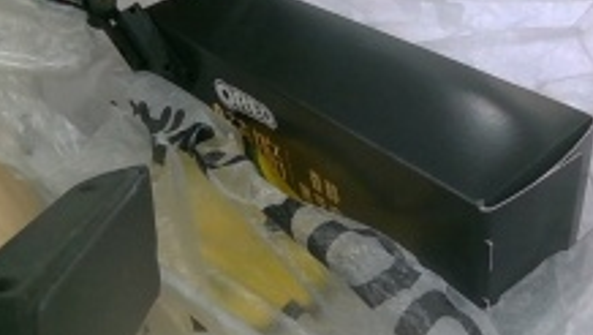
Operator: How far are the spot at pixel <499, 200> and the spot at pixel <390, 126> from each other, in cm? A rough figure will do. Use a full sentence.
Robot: Measured in 3D, the distance from the spot at pixel <499, 200> to the spot at pixel <390, 126> is 4 cm.
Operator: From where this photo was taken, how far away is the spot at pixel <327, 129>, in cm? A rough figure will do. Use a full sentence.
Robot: Seen from the camera, the spot at pixel <327, 129> lies at a depth of 19 cm.
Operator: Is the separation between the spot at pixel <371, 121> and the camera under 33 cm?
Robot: yes
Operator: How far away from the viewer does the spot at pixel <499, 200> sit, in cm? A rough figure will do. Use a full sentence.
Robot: The spot at pixel <499, 200> appears at a camera distance of 15 cm.
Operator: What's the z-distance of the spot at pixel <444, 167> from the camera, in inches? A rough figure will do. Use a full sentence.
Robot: The distance from the camera to the spot at pixel <444, 167> is 7 in.
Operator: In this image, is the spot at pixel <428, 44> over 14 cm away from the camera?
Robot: yes
